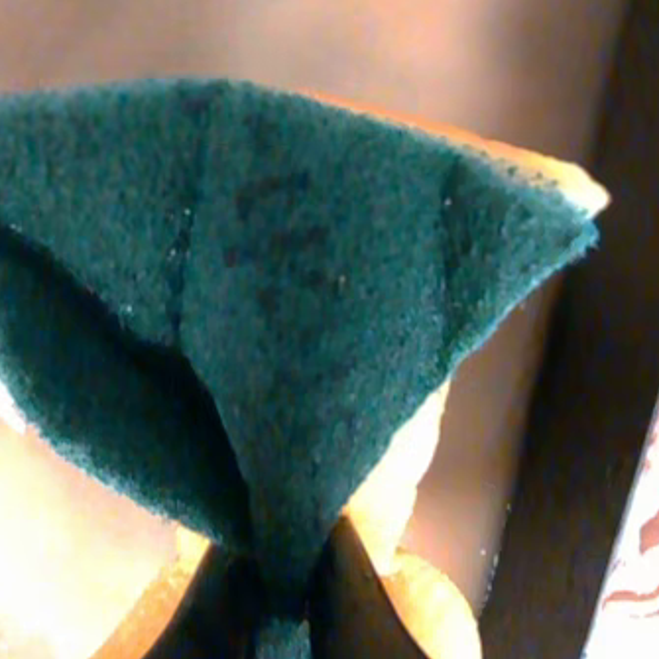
> Width of the green sponge greater than 5 inches? Write 1 for yes and 0 for no.
0
> What depth does the camera see the green sponge at? Roughly is fine.
3 inches
